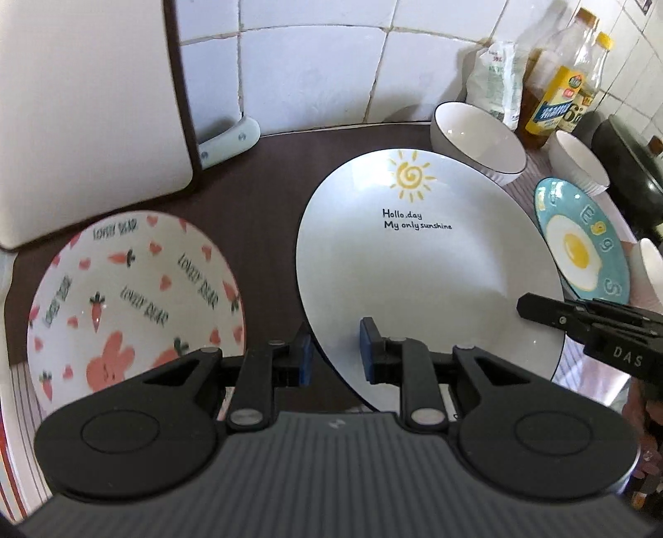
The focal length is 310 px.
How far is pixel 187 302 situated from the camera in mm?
203

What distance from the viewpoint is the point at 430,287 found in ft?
0.622

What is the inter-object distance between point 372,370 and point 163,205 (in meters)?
0.233

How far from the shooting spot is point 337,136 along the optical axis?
12.63 inches

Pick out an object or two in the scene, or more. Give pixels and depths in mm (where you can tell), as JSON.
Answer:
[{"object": "cutting board", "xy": [83, 104]}, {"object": "pink rabbit-and-carrot plate", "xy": [133, 298], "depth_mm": 198}, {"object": "dark pot", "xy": [630, 166]}]

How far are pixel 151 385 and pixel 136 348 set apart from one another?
5.98 inches

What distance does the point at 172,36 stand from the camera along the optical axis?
5.94 inches

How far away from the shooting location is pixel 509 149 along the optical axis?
0.309 metres

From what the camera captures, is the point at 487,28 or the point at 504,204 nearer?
the point at 504,204

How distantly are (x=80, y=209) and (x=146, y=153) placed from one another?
3.58 inches

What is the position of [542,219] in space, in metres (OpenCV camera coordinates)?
(0.259, -0.046, 0.321)

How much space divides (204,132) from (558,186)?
44.3cm

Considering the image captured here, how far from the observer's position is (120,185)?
222 mm

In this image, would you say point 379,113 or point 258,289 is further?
point 379,113

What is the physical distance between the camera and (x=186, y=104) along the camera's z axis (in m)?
0.201

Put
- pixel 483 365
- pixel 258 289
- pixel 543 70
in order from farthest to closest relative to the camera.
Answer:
1. pixel 543 70
2. pixel 258 289
3. pixel 483 365

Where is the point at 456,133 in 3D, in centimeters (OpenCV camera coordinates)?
(14.4, -14.2, 32.1)

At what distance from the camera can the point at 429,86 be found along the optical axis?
334 mm
